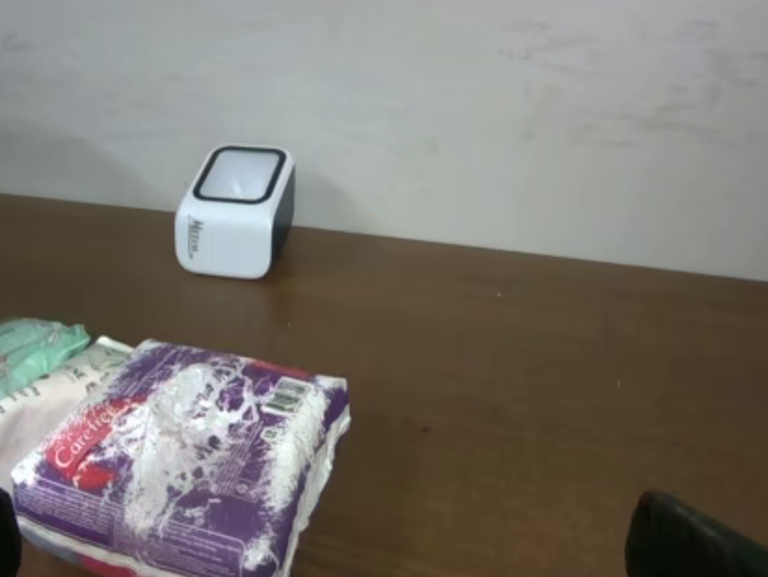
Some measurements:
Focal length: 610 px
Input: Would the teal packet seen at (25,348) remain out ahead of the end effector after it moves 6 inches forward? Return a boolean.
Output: true
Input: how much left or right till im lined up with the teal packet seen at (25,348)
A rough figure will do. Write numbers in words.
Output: seven inches left
